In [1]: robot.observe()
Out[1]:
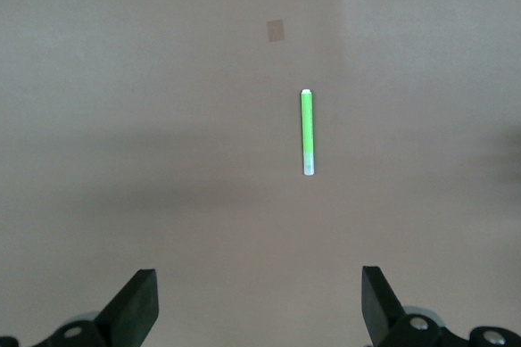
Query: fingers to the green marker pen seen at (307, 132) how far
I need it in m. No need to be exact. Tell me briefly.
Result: About 0.38 meters.
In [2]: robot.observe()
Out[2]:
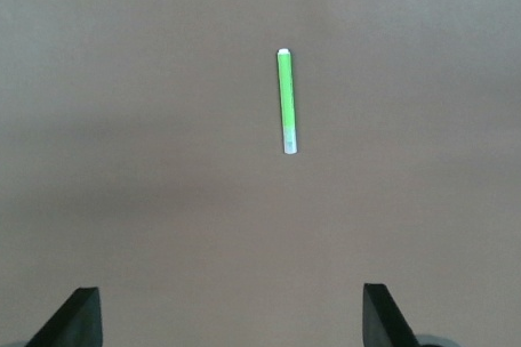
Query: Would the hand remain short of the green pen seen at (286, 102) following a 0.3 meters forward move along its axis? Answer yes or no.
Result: yes
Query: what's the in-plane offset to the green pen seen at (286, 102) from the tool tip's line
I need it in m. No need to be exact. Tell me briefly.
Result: 0.04 meters to the right and 0.06 meters up should do it.
